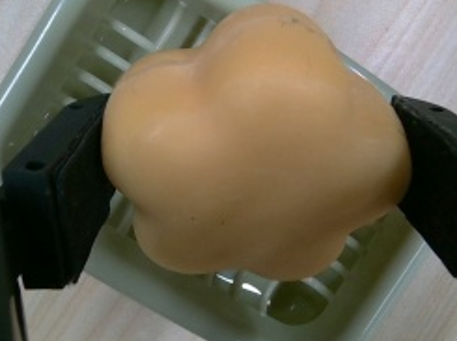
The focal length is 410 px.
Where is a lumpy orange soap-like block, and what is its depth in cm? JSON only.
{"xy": [258, 155], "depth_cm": 7.2}
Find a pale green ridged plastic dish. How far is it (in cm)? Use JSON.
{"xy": [142, 0], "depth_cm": 11.4}
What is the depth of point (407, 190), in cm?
9.1
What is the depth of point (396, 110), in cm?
9.5
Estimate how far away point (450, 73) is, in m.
0.14
